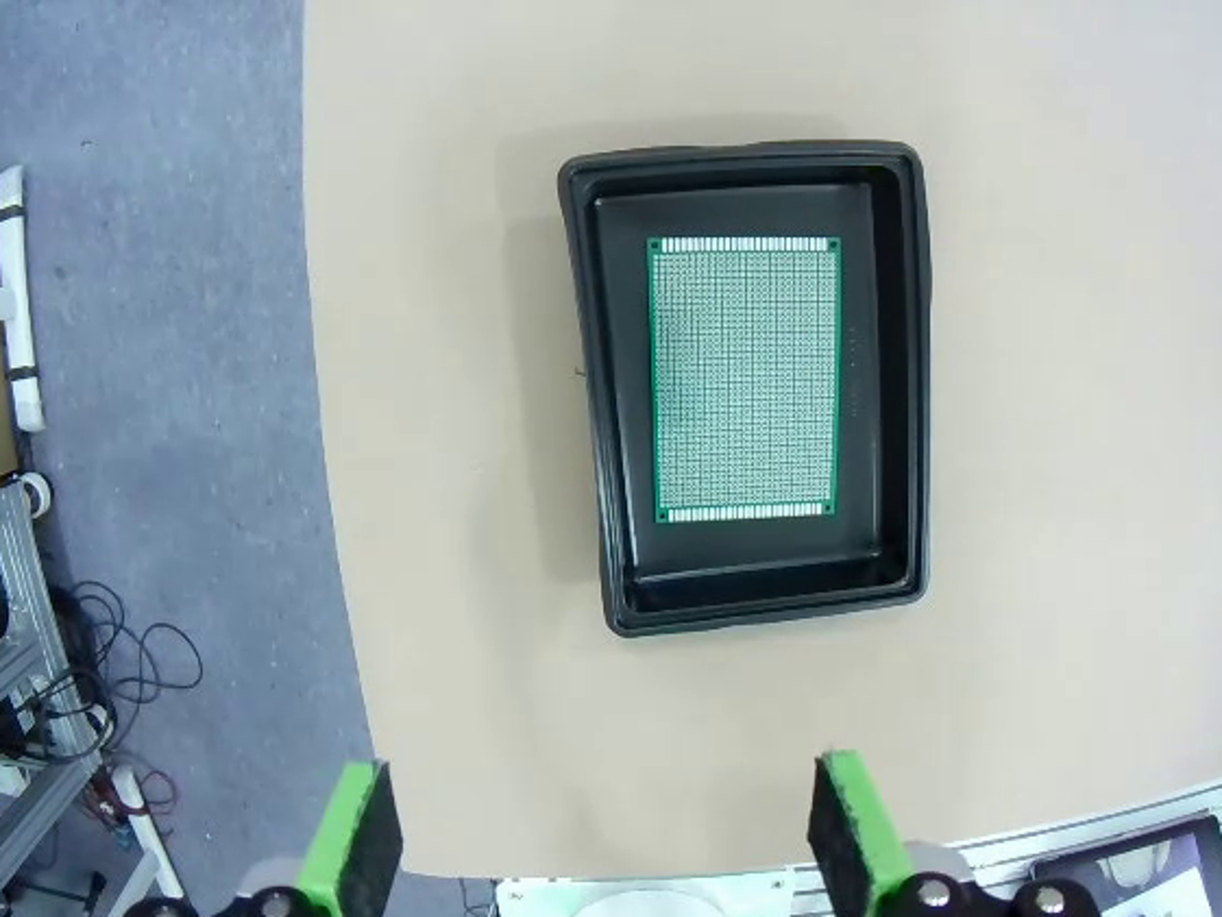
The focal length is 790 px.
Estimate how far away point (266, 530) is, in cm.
124.4
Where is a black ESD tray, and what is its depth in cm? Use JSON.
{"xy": [674, 576], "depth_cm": 34.3}
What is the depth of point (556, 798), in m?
0.390
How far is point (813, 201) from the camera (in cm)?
29.0
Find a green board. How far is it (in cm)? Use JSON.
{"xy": [746, 306], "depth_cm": 30.5}
